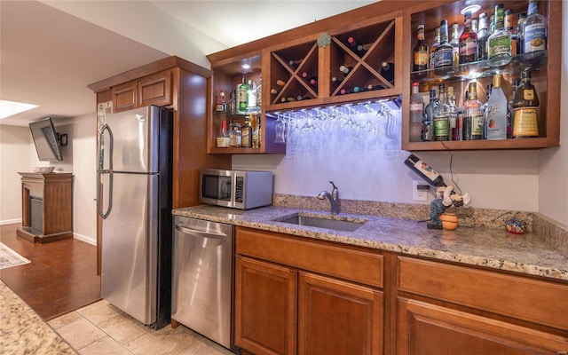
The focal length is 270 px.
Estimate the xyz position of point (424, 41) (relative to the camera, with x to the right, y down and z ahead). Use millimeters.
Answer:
(865, -837, 1644)

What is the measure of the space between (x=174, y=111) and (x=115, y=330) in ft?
5.69

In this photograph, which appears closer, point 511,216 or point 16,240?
point 511,216

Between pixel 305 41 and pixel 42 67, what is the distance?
2.26m

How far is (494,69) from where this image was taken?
4.66ft

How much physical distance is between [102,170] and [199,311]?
1457mm

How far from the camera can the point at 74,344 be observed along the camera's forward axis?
190cm

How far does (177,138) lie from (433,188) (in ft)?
6.15

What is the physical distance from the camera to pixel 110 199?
2221mm

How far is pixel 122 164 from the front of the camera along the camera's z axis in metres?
2.12

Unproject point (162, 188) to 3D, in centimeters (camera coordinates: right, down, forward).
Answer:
(-92, 8, 204)

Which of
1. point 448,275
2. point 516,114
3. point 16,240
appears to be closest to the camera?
point 448,275

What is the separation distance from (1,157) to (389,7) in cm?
760

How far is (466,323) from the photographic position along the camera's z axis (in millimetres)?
1067

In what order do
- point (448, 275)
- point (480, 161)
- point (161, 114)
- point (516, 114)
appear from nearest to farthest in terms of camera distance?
point (448, 275), point (516, 114), point (480, 161), point (161, 114)

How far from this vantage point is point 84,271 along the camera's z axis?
10.5 feet

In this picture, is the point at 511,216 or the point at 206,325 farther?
the point at 206,325

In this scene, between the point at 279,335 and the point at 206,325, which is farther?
the point at 206,325

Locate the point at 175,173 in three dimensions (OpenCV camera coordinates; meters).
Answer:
(-0.86, -0.03, 2.10)

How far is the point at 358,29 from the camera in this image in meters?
1.69

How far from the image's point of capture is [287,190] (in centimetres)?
234

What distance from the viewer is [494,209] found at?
157cm

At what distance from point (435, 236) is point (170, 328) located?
6.50 feet
